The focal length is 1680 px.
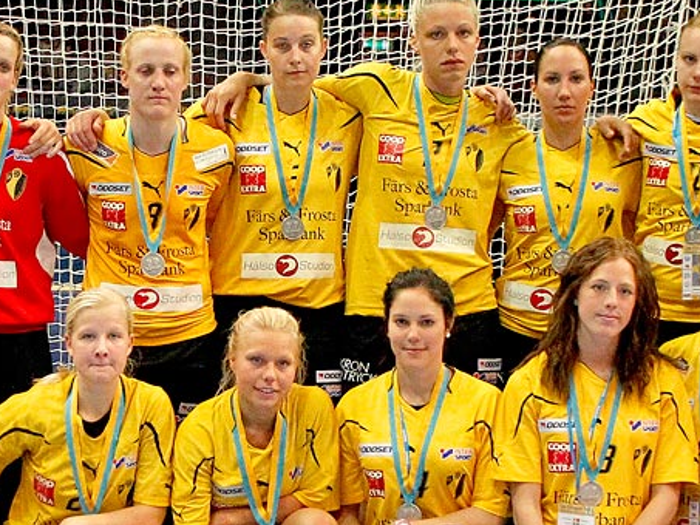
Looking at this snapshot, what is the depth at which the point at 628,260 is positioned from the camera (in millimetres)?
4608

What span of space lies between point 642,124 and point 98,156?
1689 millimetres

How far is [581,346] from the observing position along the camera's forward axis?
4.72m

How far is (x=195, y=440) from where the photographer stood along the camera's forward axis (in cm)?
472

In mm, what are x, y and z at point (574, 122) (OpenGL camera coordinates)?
(687, 428, -5271)

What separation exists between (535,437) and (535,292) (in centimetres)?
78

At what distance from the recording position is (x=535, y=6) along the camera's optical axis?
767 cm

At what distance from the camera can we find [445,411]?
4722 millimetres

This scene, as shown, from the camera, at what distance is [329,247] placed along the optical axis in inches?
207

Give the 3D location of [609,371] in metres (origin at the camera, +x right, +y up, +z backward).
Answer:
(0.72, -0.31, -4.73)

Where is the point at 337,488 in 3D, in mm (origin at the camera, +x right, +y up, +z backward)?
(-36, -647, -4790)

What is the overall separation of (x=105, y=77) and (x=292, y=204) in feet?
11.5

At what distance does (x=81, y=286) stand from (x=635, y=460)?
2.23 m

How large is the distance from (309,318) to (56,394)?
3.06 feet

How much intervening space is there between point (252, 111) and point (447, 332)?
1.03 meters

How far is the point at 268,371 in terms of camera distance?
453 centimetres

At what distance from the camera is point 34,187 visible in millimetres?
5092

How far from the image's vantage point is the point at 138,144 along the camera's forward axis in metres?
5.17
